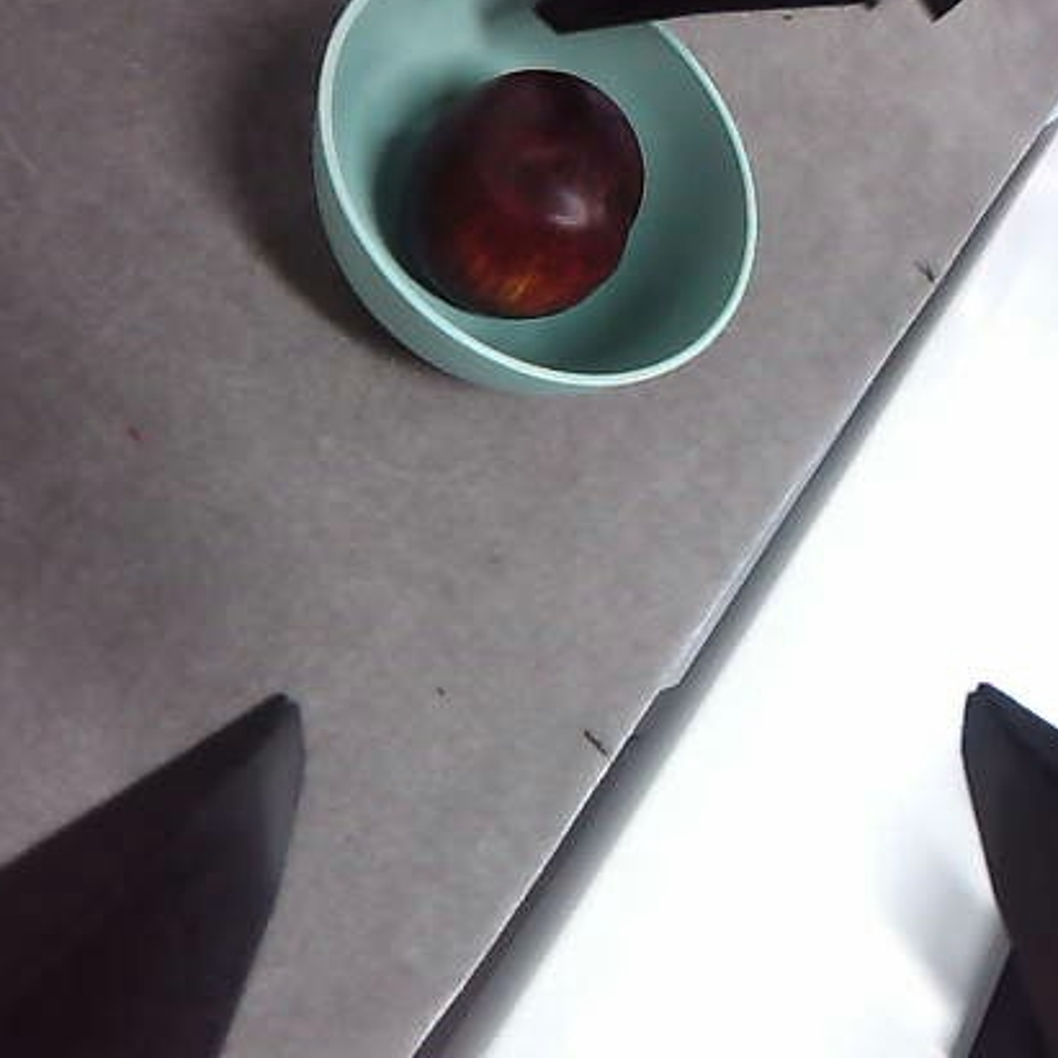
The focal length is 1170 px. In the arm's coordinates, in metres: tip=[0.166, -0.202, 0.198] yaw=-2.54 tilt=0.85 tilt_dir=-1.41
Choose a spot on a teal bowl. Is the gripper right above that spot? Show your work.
Teal bowl: at (444, 21)
Spot straight below the gripper: (310, 836)
Gap right in the picture ~ 0.006 m
Gap up in the picture ~ 0.206 m
Picture right, in the arm's axes = (cos(yaw), sin(yaw)) = (cos(-2.54), sin(-2.54)) = (-0.824, -0.566)
Picture up, in the arm's axes = (-sin(yaw), cos(yaw)) = (0.566, -0.824)
Move = gap right * picture right + gap up * picture up = 0.006 * (-0.824, -0.566) + 0.206 * (0.566, -0.824) = (0.112, -0.173) m
Goal = tip + move = (0.166, -0.202) + (0.112, -0.173) = (0.278, -0.375) m
Length of the move = sqrt(0.112**2 + (-0.173)**2) = 0.206 m
Lined up (within 0.02 m)? 0.206 >= 0.02, so no
